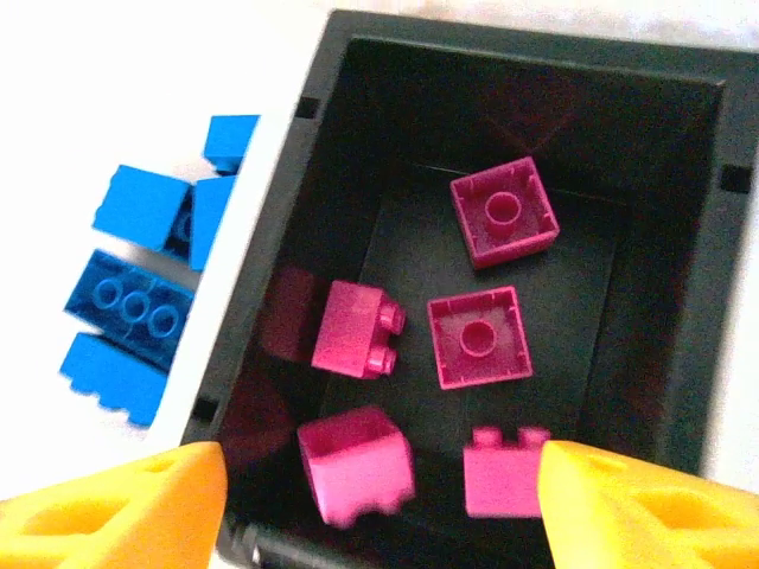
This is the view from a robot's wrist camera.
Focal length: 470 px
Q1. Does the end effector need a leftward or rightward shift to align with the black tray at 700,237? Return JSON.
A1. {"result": "right"}

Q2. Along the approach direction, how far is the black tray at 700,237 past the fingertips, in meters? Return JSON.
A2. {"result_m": 0.034}

